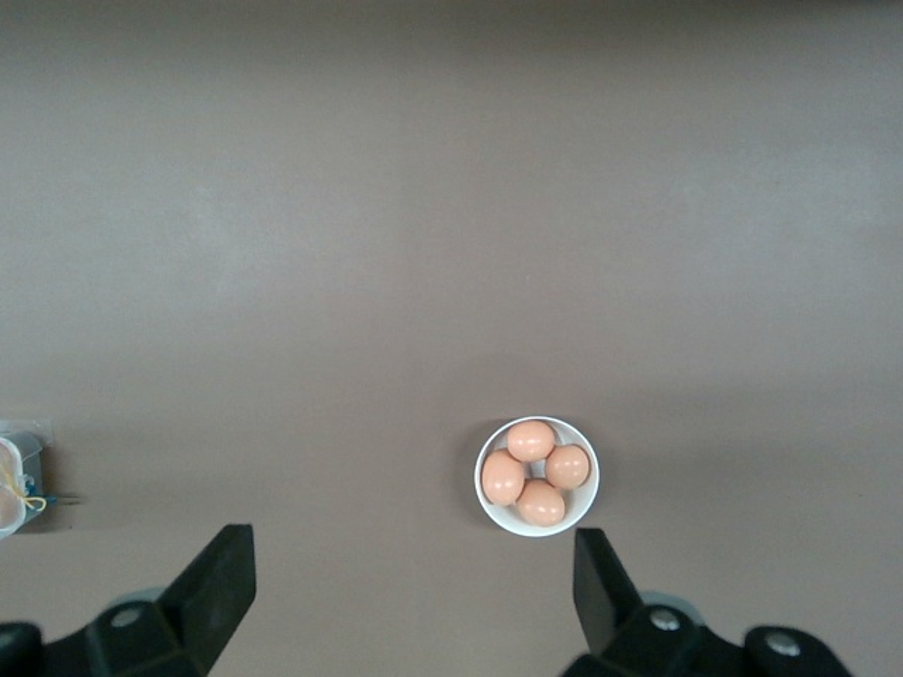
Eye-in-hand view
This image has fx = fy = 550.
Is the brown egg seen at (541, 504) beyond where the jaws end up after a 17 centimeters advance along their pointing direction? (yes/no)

Yes

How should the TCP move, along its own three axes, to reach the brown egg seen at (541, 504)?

9.6 centimeters to the right, 13.6 centimeters down, 33.9 centimeters forward

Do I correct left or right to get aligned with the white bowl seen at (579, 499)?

Right

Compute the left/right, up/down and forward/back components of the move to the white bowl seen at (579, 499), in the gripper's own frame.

13.7 centimeters to the right, 14.0 centimeters down, 35.9 centimeters forward

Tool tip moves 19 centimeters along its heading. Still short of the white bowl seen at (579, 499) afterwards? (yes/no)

Yes

